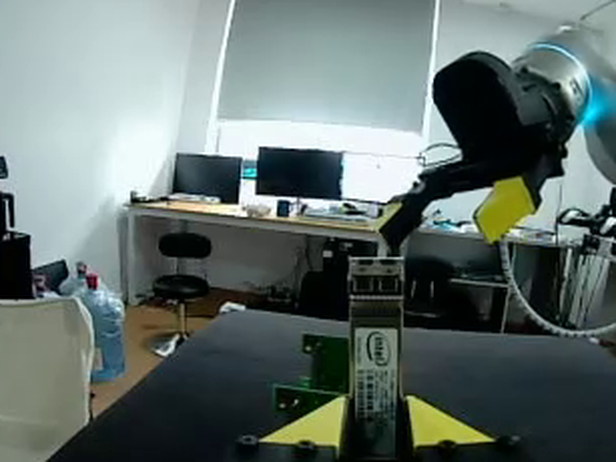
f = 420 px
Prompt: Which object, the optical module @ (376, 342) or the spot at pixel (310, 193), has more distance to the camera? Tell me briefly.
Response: That's the spot at pixel (310, 193).

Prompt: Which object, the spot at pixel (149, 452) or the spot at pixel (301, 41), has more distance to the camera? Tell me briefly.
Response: That's the spot at pixel (301, 41).

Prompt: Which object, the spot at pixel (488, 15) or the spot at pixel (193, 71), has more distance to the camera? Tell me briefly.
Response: That's the spot at pixel (193, 71).

